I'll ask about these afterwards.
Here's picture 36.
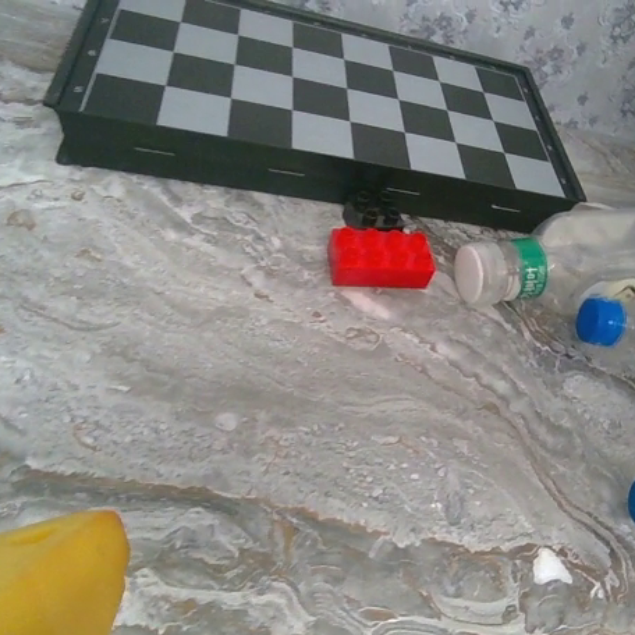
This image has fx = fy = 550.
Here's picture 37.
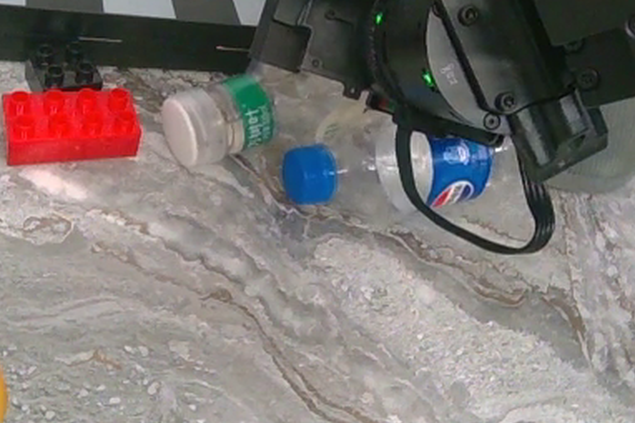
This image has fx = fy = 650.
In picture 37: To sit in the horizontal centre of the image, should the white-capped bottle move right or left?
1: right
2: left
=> 1
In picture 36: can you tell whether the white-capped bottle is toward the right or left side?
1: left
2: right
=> 2
